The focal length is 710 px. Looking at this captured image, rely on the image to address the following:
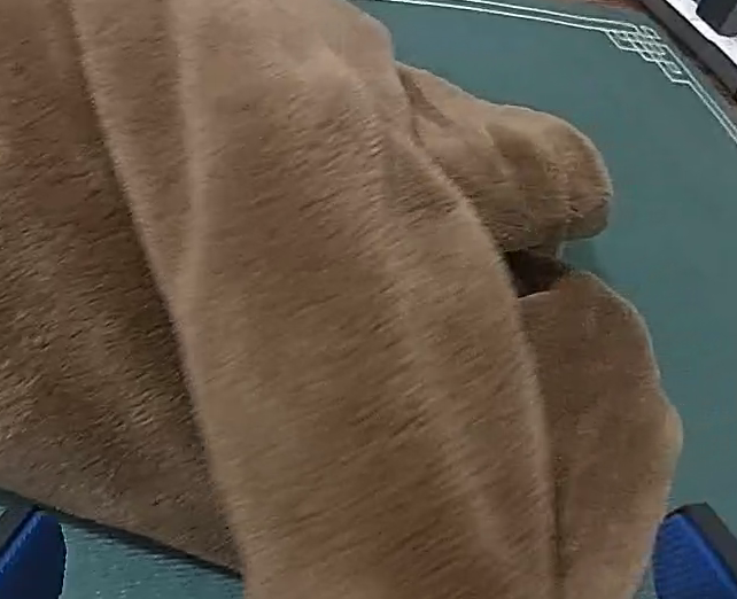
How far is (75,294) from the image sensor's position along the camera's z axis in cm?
15.7

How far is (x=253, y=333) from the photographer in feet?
0.427

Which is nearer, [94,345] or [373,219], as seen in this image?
[373,219]

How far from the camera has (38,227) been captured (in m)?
0.152

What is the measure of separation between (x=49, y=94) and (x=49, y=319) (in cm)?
5.4

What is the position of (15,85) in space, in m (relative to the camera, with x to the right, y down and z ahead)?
(-0.084, -0.051, 0.148)

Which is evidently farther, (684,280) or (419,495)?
(684,280)

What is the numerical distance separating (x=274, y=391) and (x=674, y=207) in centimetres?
37.2

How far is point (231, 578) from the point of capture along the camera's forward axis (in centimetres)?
21.4

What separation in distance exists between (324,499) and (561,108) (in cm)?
39.7

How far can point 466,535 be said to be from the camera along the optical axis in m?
0.119

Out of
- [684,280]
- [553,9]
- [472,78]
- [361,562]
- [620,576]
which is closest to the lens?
[361,562]

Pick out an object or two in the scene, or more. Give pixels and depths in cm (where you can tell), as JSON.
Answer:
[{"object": "brown fleece garment", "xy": [200, 236]}, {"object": "power strip", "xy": [691, 18], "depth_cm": 60.8}]

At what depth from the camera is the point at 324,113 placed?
0.448ft

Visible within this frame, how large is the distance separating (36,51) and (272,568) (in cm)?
13.0

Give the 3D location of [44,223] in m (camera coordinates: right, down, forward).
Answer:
(-0.076, -0.018, 0.152)

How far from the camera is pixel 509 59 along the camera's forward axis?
18.77 inches

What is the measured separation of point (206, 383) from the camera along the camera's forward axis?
0.132m
